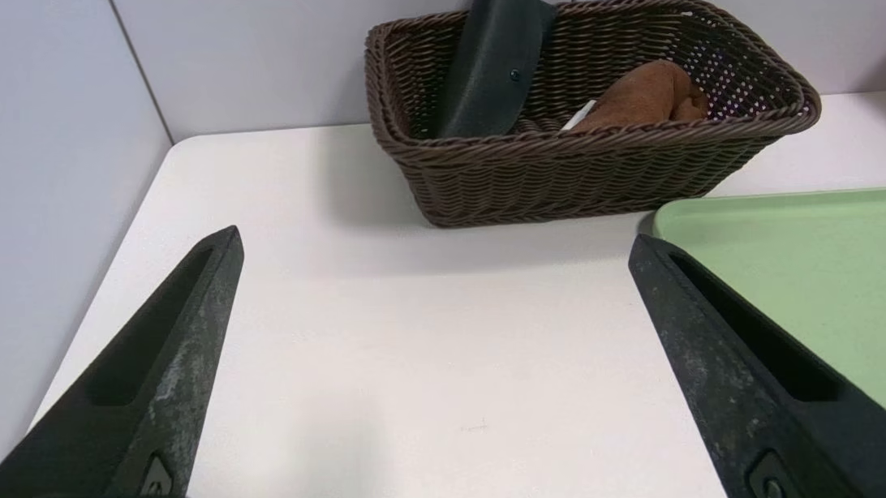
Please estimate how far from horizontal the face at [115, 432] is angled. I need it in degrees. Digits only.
17

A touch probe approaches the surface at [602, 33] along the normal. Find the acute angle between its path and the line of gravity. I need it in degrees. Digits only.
88

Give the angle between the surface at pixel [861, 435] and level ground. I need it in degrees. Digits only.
15

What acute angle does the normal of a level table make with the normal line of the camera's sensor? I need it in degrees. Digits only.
45

